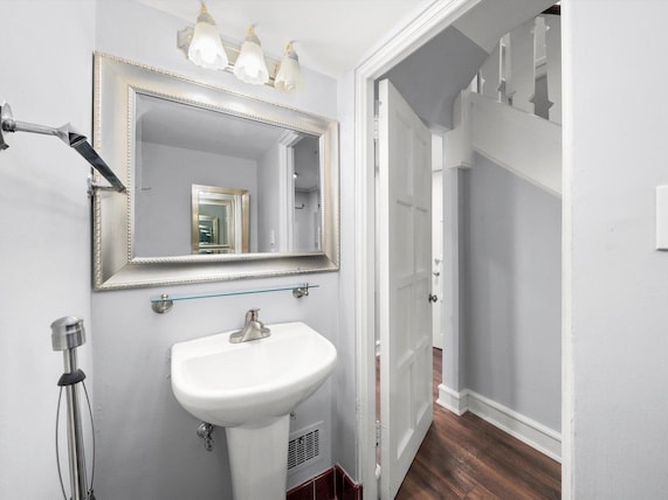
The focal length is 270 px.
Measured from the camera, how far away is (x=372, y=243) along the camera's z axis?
125cm

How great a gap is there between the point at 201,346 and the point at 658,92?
1.36 meters

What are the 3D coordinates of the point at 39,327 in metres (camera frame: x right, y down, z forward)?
(-0.60, 0.16, 0.59)

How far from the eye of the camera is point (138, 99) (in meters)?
0.97

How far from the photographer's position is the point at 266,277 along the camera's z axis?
121 cm

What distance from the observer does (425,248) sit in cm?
160

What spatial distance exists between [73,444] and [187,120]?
1014 mm

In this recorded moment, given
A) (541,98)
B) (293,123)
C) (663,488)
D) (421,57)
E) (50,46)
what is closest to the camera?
(663,488)

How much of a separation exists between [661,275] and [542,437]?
5.23 ft

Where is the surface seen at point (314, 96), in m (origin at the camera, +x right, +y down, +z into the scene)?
(-0.09, -0.74, 1.31)

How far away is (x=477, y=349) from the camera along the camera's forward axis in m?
1.86

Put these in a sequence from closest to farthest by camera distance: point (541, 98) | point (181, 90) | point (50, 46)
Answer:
point (50, 46)
point (181, 90)
point (541, 98)

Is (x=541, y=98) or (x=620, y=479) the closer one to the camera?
(x=620, y=479)

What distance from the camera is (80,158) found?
2.67 ft

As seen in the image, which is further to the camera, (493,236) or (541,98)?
(541,98)

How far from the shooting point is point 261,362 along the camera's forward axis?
1.08 metres

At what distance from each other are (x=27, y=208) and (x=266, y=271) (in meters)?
0.73

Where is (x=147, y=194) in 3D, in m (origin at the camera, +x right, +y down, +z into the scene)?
(-0.65, -0.20, 0.99)

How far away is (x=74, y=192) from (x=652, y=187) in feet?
4.33

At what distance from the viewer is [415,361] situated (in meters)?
1.50

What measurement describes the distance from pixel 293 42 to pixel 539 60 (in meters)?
2.20

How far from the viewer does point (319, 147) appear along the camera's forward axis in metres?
1.32

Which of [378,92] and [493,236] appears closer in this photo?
[378,92]
